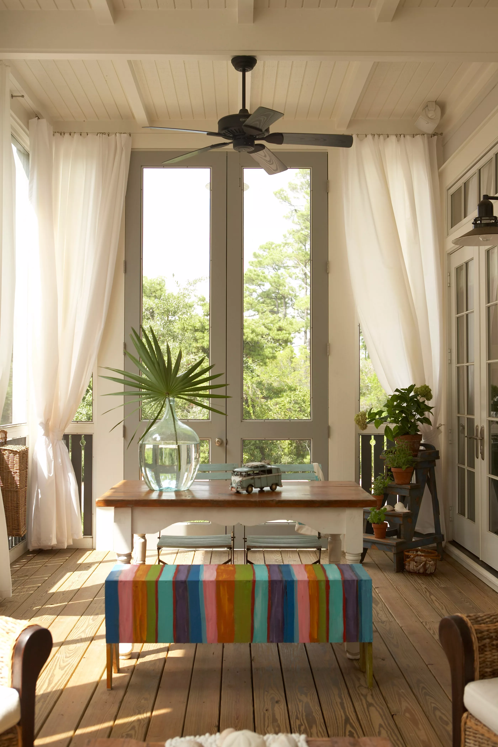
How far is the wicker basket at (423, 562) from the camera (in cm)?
413.7
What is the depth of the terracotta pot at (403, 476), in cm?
443.4
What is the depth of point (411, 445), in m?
4.484
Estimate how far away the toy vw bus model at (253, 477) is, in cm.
302.1
